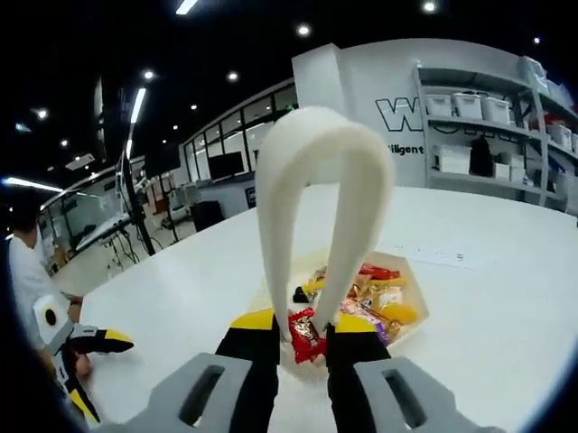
Judging by eye, the spot at pixel (210,283) is 31 cm from the camera.
Of the spot at pixel (430,309) and the spot at pixel (301,387), the one nearer the lens is the spot at pixel (301,387).
The depth of the spot at pixel (220,186) is 224 cm.
The camera is separated from the spot at pixel (201,127) by 427 cm.
From where the picture was taken, the spot at pixel (226,132) is about 415 cm away.
Seen from the camera, the spot at pixel (221,144) lies at a depth of 439 cm.
The distance from the spot at pixel (430,309) to the spot at pixel (201,127) is 575 cm.
